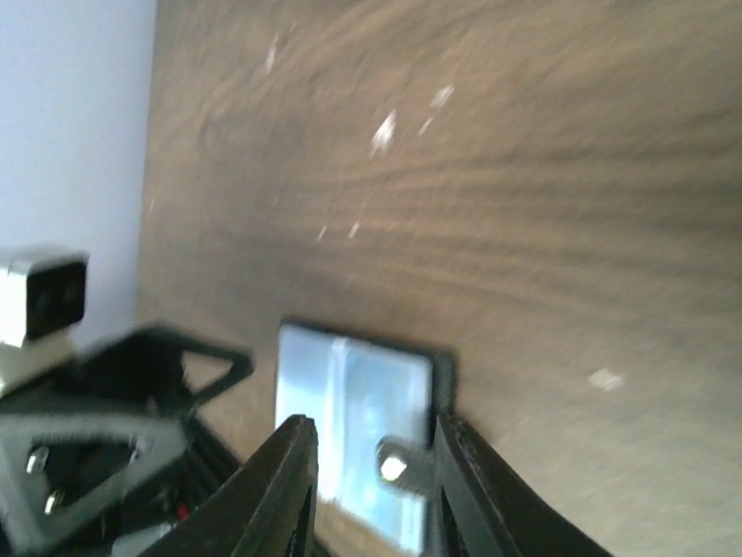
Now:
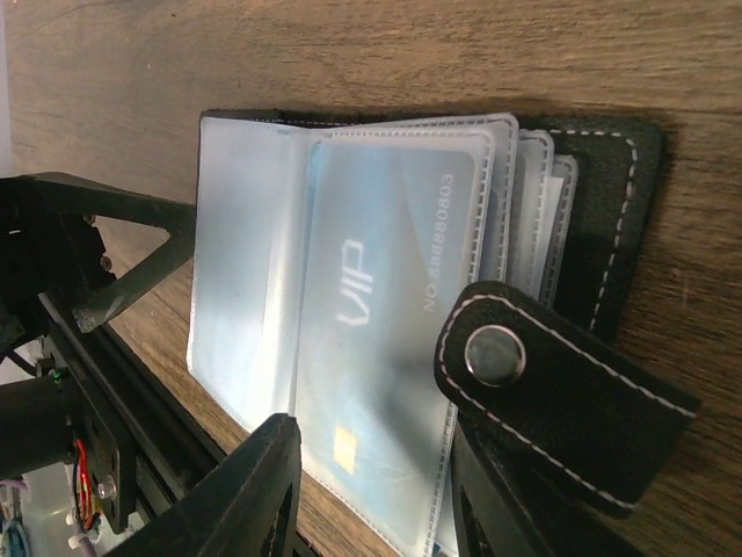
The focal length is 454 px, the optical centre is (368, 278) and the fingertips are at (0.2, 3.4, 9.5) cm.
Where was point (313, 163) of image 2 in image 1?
[346, 361]
